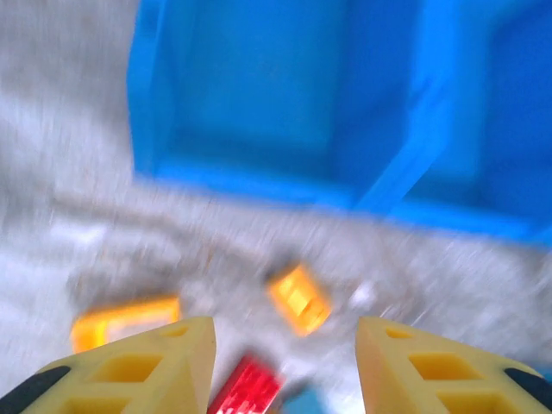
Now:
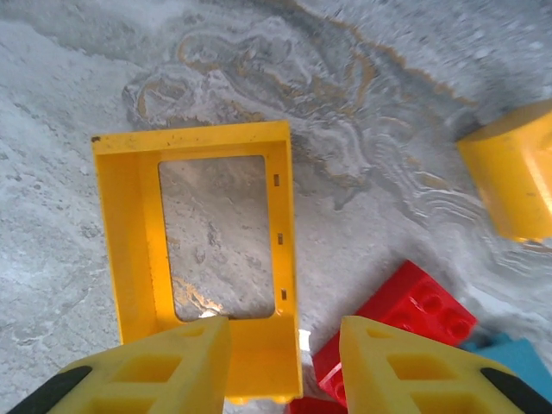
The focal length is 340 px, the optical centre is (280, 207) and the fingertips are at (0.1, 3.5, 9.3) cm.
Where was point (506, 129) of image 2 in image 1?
[286, 273]
